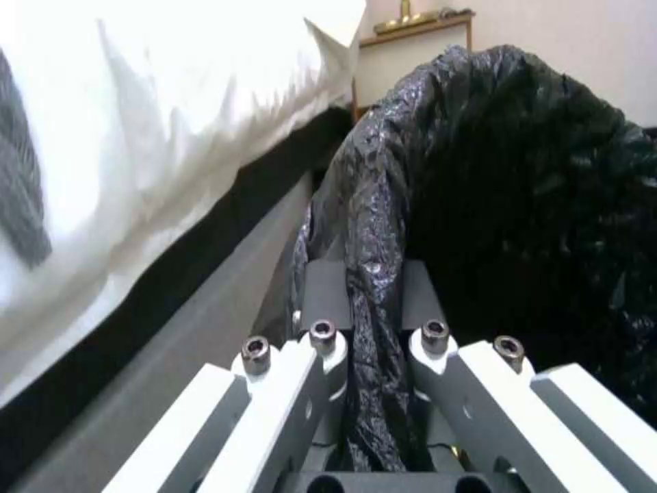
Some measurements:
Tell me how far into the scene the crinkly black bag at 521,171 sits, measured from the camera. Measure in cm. 18.7 cm.
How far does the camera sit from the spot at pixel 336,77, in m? 1.032 m.
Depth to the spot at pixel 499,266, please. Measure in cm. 21.5 cm.
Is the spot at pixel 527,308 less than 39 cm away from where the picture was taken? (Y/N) Y.
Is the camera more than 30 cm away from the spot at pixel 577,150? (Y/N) N.
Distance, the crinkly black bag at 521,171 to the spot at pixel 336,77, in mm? 925 mm.
